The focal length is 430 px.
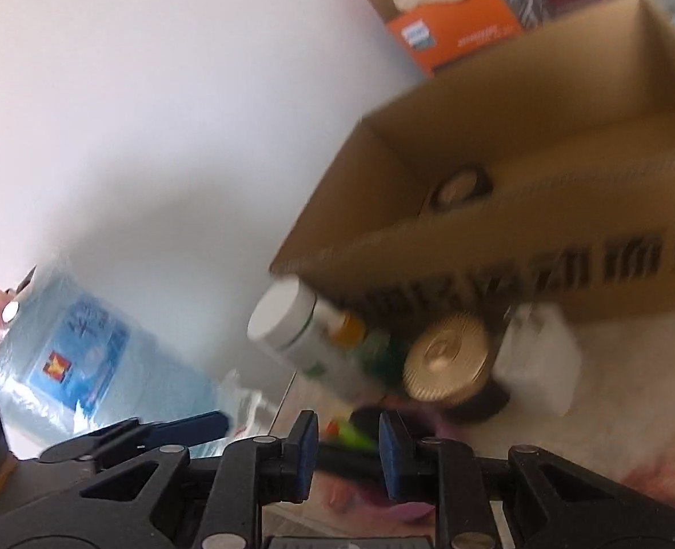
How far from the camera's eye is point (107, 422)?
0.504 meters

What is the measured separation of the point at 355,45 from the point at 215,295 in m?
0.930

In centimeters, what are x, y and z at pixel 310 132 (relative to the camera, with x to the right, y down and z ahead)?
(-7.4, -38.9, 112.4)

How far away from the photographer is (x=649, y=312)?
0.600 ft

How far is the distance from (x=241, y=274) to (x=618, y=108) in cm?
82.6

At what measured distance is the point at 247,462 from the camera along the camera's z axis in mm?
79

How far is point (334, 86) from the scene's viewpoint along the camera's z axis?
1195 millimetres

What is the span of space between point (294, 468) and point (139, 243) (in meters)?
0.841

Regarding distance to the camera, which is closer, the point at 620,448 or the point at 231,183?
the point at 620,448

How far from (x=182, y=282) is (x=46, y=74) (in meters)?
0.585

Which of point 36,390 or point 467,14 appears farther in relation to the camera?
point 467,14

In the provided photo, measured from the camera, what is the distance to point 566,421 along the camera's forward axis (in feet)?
0.642

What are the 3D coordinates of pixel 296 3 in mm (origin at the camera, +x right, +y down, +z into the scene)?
(-132, -848, 1137)

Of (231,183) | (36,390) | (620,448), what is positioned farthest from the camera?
(231,183)

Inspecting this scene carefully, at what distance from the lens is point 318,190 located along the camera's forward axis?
0.354 meters

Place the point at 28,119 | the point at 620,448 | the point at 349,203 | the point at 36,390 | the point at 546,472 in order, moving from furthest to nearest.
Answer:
the point at 28,119 → the point at 36,390 → the point at 349,203 → the point at 620,448 → the point at 546,472

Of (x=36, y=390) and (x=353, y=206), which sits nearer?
(x=353, y=206)

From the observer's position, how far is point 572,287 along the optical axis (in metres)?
0.195

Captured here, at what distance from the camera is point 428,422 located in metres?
0.231

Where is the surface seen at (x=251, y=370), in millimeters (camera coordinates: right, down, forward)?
(-198, 217, 950)

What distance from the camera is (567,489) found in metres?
0.067

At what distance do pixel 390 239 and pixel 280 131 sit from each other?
93.3 cm

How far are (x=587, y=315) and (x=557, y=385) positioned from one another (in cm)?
4.8
